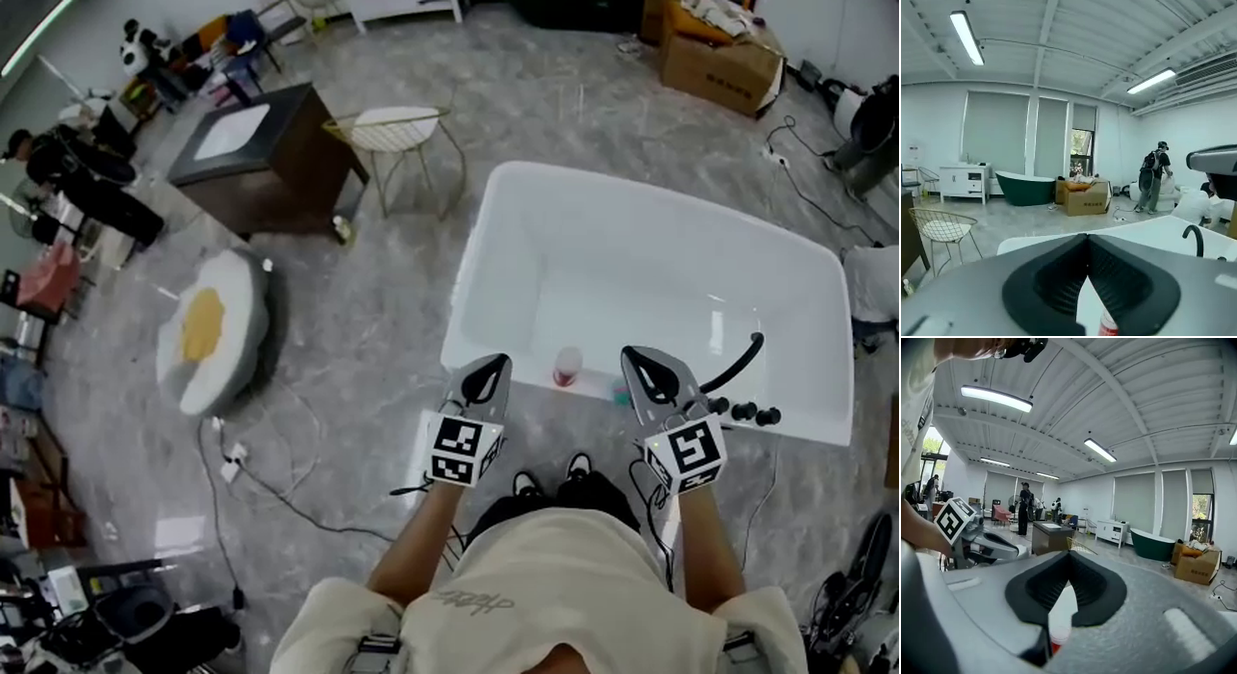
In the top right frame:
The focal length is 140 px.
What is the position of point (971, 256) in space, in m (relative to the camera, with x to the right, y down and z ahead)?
(-1.033, 0.914, 1.253)

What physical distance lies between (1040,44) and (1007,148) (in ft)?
7.305

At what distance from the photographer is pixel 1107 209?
260.9cm

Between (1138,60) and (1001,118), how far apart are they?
301.2 cm

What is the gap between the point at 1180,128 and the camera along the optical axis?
2.800 meters

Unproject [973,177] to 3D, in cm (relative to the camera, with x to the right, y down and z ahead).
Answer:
(-183.3, 18.2, 257.2)

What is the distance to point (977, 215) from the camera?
2174mm

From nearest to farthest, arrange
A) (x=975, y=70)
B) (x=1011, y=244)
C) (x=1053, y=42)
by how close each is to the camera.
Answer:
(x=1011, y=244), (x=1053, y=42), (x=975, y=70)

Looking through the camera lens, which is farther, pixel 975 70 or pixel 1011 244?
pixel 975 70

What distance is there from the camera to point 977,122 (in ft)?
9.669

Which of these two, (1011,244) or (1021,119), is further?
(1021,119)

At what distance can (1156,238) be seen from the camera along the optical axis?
2.818 ft

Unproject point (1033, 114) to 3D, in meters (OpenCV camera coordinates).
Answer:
(-0.845, -1.257, 3.273)

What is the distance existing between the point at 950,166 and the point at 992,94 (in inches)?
71.91

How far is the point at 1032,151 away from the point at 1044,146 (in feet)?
1.036

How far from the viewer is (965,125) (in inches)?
112.58

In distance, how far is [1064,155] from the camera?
3.557m

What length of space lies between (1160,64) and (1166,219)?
2.570 m

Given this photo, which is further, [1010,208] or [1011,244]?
[1010,208]

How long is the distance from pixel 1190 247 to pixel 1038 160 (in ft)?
10.442

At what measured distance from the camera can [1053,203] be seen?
300.2cm

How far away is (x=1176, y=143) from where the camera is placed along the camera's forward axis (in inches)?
115.47

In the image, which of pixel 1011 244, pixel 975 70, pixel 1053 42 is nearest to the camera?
pixel 1011 244
